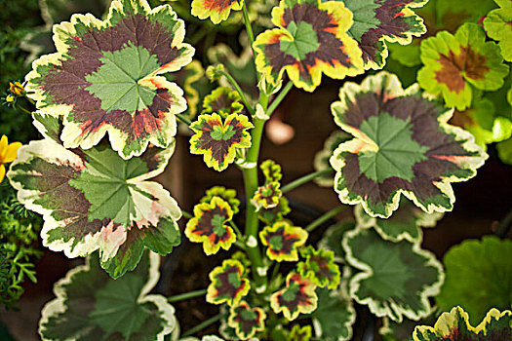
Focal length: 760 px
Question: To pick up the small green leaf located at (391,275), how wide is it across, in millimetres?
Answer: About 49 mm, judging by the image.

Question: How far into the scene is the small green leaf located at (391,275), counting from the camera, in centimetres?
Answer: Maybe 34 cm.

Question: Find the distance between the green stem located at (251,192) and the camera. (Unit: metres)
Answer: Close to 0.30 m.

